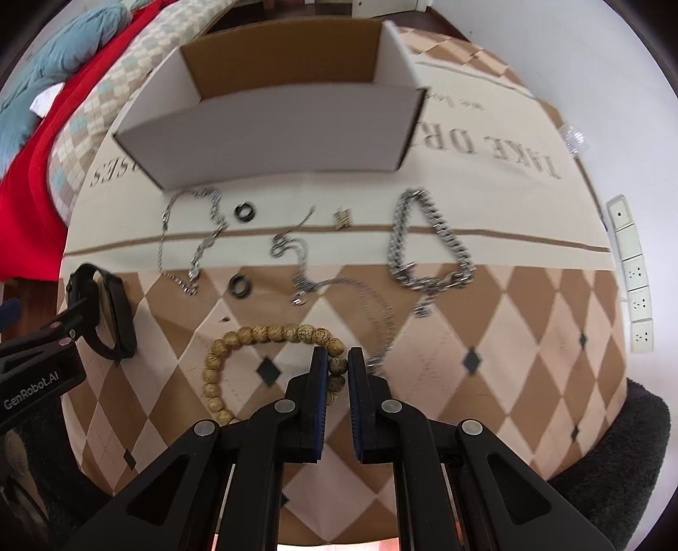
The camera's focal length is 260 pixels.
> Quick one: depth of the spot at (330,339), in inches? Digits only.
5.4
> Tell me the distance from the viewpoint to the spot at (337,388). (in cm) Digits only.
13.2
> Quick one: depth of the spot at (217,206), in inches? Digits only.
6.2
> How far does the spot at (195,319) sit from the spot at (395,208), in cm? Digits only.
14.3
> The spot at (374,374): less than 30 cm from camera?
Yes
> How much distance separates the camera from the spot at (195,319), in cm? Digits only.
14.2
